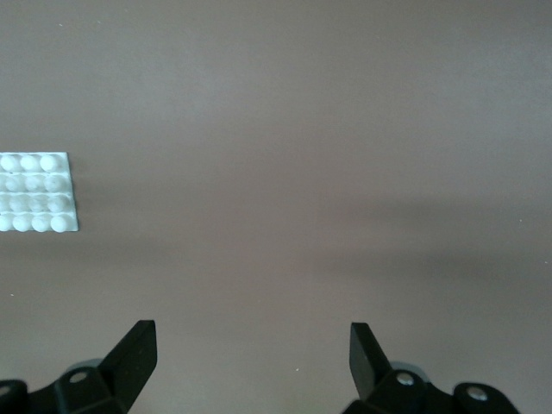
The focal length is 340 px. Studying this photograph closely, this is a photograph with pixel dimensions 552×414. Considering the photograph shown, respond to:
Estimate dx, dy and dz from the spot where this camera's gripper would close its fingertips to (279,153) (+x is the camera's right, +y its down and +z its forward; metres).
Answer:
(0.012, -0.140, 0.324)

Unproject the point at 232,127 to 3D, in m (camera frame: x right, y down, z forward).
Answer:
(-0.067, -0.118, 0.485)

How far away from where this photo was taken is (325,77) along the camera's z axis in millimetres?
459

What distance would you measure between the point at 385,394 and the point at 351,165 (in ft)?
1.342

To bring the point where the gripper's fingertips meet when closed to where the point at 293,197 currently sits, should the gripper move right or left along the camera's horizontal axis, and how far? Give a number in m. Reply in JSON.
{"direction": "right", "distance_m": 0.034}

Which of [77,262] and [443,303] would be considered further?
[77,262]

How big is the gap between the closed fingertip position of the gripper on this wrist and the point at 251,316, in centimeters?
41.0

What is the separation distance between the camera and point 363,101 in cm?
46.2

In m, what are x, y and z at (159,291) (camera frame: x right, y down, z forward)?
(-0.200, 0.140, 0.558)

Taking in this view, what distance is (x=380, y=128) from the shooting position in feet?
1.537

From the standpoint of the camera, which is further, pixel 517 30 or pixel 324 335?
pixel 324 335

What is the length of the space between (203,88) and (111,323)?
42.9cm

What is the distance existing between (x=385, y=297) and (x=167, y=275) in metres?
0.353

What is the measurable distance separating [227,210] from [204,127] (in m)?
0.128

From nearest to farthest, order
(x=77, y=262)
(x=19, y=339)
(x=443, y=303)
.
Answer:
(x=443, y=303) < (x=77, y=262) < (x=19, y=339)

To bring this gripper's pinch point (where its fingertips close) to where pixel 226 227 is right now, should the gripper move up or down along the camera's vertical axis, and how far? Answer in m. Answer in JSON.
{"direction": "up", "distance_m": 0.030}

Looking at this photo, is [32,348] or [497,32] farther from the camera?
[32,348]

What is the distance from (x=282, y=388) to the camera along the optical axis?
583 mm

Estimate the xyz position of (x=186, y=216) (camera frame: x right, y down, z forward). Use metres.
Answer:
(-0.143, 0.012, 0.523)

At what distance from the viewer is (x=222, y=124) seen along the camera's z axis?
1.594 feet

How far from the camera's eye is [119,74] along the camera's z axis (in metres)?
0.482

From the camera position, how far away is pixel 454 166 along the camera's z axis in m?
0.472

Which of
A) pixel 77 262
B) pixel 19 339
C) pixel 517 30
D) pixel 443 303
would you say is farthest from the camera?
pixel 19 339

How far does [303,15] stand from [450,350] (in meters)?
0.555

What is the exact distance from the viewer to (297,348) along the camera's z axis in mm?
562

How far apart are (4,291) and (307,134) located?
1.937 ft

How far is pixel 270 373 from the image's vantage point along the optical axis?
57.8 cm
